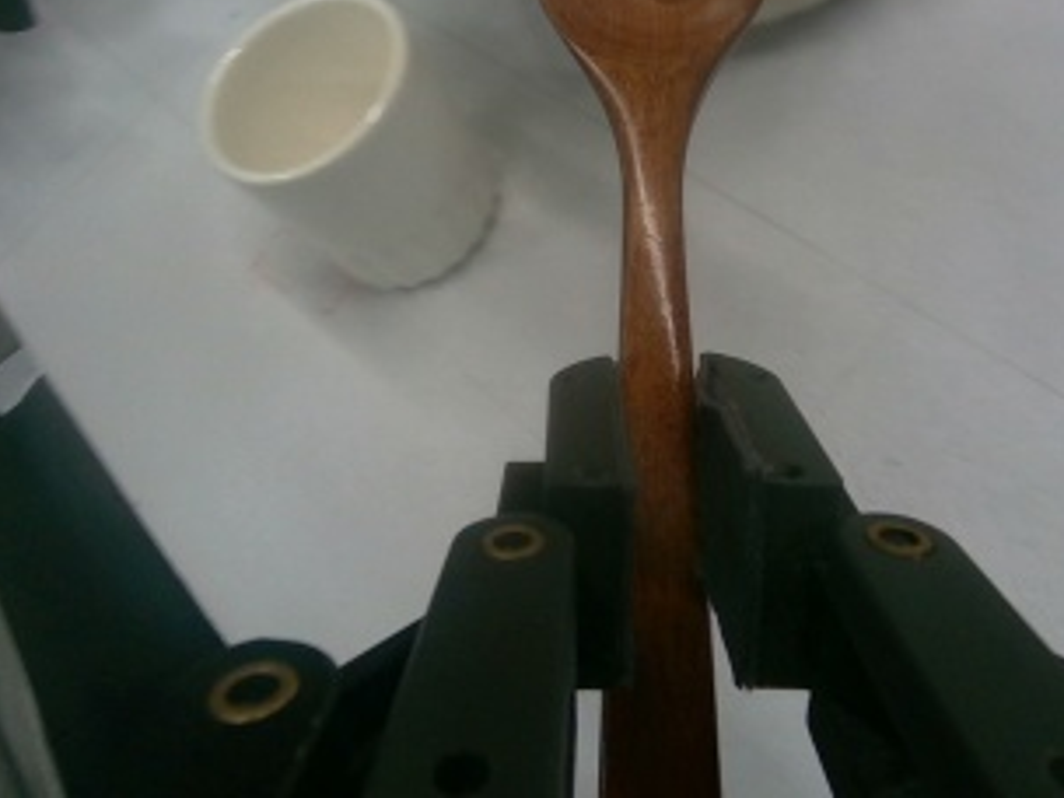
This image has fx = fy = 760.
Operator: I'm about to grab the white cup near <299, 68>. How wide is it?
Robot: 55mm
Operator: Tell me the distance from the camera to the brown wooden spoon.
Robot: 114mm
